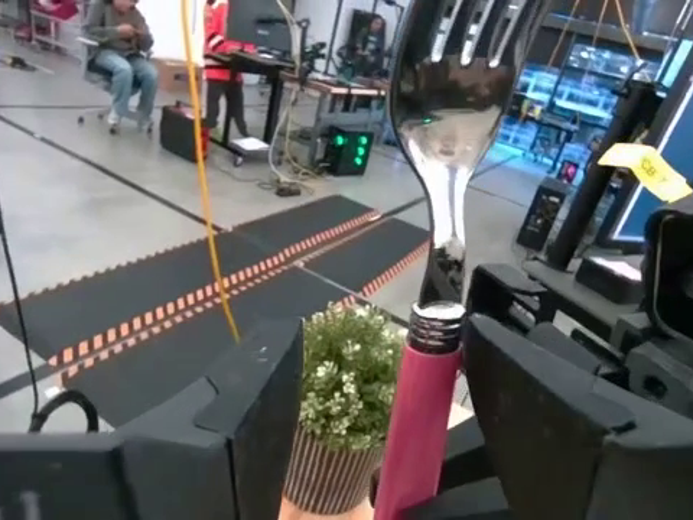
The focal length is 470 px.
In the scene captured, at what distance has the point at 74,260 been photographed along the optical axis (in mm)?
2292

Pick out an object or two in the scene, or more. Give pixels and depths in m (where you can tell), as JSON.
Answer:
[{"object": "fork", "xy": [445, 159]}, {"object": "handle", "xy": [419, 412], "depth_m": 0.107}]

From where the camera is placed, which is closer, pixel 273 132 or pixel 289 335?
pixel 289 335

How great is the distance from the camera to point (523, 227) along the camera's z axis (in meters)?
3.897

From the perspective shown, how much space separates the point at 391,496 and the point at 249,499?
0.200 feet

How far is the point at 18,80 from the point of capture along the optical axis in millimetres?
4945

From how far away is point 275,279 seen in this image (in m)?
2.552

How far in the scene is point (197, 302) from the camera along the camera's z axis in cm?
219.8

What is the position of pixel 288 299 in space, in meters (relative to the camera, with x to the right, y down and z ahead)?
(-0.300, 0.205, 2.402)

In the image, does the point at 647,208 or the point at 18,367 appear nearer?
the point at 647,208

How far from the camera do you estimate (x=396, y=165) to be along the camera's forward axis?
5.209 m

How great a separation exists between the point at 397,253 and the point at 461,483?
10.201 ft

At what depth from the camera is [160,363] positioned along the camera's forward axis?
1787 millimetres

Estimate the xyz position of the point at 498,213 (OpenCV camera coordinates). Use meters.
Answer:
(1.459, -0.448, 4.485)

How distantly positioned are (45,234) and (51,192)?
56.7cm

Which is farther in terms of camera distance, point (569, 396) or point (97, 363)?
point (97, 363)

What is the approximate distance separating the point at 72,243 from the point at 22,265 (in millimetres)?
294

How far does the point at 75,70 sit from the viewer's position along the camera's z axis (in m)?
5.584
